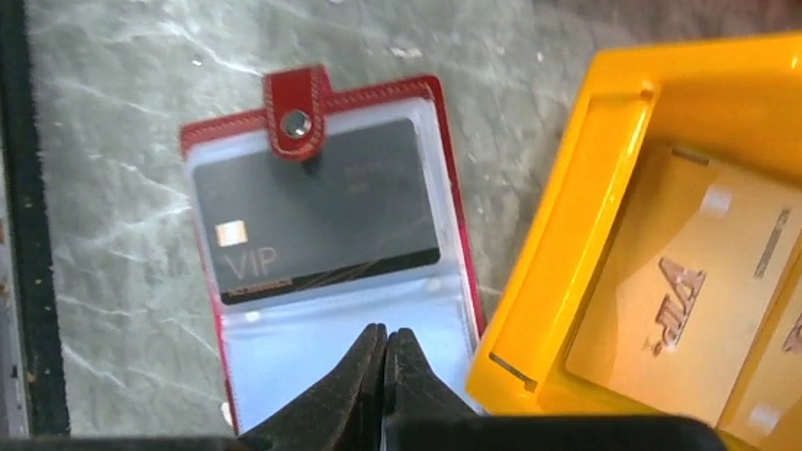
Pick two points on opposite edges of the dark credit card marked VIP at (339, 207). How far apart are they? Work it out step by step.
Physical span ~ 8.5 cm
Opposite edges: (205, 235), (426, 190)
Span in pixels = sqrt((426 - 205)**2 + (235 - 190)**2) = 226 px
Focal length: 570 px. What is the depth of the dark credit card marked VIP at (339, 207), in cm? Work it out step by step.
Distance = focal length * physical span / span in pixels = 570 * 8.5 / 226 = 21.4 cm
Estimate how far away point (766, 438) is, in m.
0.196
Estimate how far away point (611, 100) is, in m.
0.173
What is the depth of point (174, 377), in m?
0.233
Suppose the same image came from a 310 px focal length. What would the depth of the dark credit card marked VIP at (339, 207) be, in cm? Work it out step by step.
Distance = focal length * physical span / span in pixels = 310 * 8.5 / 226 = 11.7 cm
